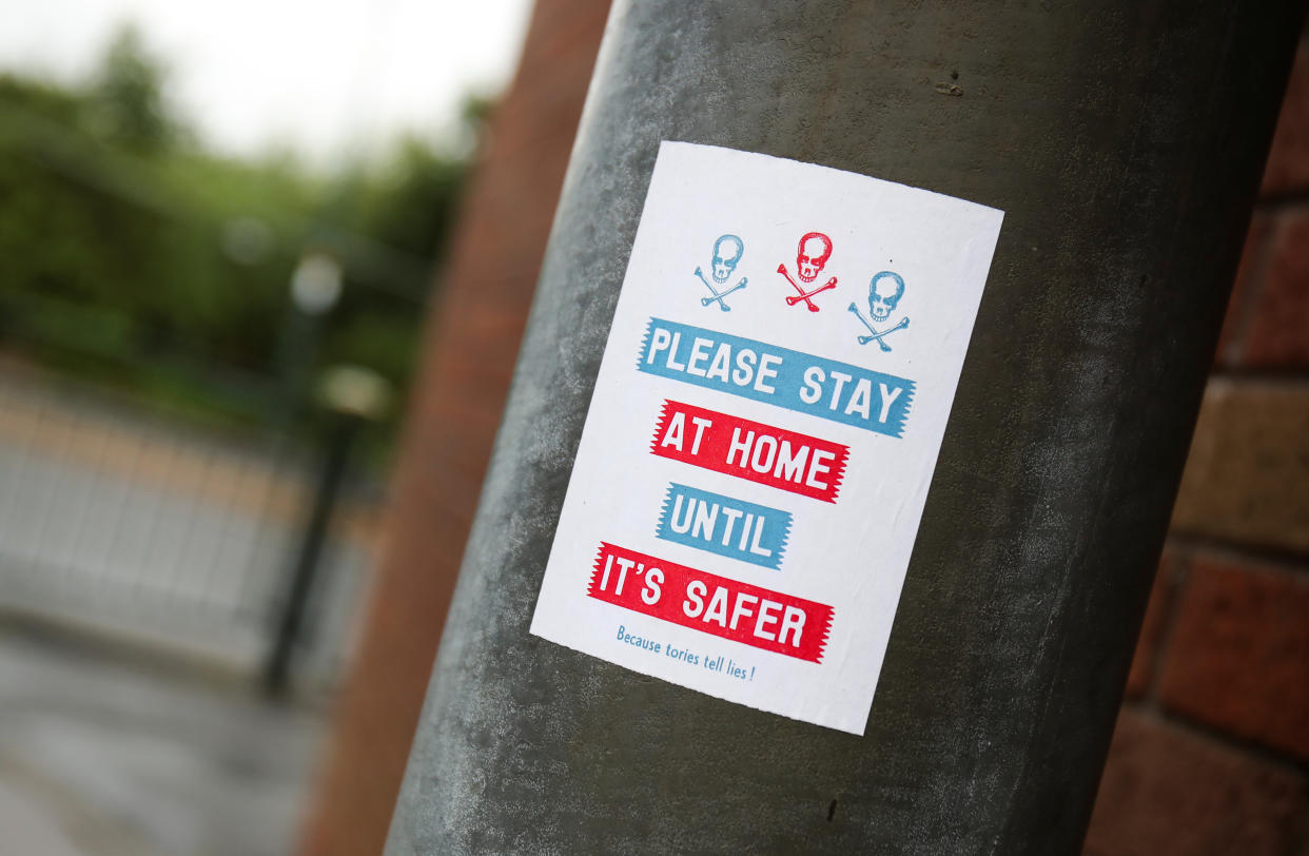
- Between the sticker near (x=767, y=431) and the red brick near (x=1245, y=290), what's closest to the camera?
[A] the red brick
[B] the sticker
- B
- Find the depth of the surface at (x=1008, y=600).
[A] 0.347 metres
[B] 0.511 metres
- B
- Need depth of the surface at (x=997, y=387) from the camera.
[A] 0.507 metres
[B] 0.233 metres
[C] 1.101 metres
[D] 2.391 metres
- A
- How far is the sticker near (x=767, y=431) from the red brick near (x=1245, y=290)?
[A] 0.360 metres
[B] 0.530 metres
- A
